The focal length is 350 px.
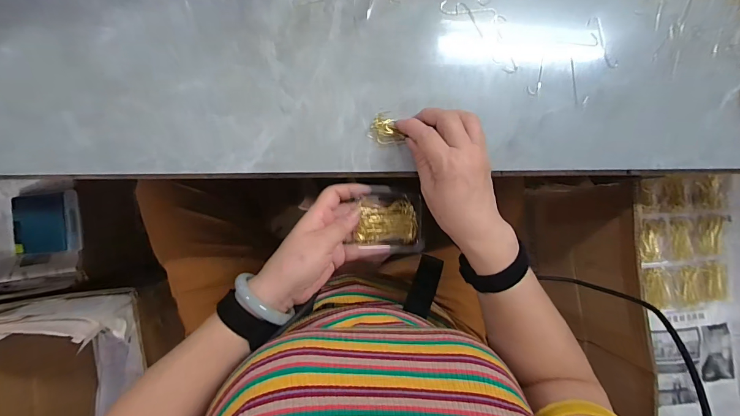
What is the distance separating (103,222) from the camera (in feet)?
2.117

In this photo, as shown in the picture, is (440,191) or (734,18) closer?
(440,191)

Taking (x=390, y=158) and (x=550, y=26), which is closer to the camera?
(x=390, y=158)

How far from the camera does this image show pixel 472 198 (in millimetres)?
323

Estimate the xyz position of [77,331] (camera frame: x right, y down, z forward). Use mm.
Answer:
(-429, 181, 514)

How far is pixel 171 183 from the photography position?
1.714 ft

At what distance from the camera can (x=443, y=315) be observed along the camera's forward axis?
1.626ft

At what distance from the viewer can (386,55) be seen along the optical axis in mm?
368

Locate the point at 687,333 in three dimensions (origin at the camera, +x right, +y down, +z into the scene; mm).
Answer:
(580, 230, 640)

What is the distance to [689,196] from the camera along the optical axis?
25.59 inches

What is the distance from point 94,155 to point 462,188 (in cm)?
34.6

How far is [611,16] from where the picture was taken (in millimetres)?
411

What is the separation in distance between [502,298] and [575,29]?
1.050 ft

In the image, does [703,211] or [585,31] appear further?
[703,211]

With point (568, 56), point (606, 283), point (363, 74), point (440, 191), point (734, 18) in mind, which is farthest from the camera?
point (606, 283)

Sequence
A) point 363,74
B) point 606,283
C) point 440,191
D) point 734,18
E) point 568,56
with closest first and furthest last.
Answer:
point 440,191 → point 363,74 → point 568,56 → point 734,18 → point 606,283

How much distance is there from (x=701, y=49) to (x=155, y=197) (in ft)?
2.476

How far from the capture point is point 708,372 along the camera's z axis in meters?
0.656

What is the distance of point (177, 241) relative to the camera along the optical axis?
541 mm

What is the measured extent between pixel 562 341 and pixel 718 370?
0.571 m

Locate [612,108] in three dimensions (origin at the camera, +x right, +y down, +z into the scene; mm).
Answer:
(287, -118, 415)

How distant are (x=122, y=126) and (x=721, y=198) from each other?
95.8 cm

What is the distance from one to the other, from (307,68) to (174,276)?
38.9 cm
